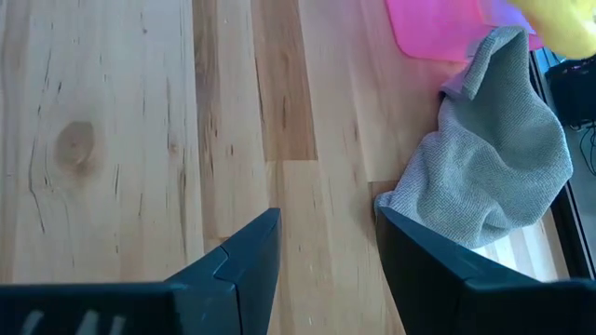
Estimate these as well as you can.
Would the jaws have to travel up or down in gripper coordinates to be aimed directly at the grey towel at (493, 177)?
Down
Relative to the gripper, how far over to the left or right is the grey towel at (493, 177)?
Right by 16.4 cm
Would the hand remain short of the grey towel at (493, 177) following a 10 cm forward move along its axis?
Yes
